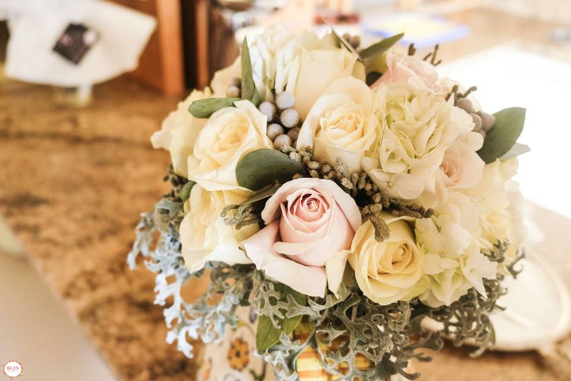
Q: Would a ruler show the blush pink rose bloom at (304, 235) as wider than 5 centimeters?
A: yes
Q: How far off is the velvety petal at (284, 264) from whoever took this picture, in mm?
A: 384 millimeters
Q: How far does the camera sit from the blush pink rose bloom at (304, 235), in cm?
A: 38.2 centimeters
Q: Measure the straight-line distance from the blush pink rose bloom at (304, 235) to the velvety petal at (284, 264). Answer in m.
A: 0.021 meters
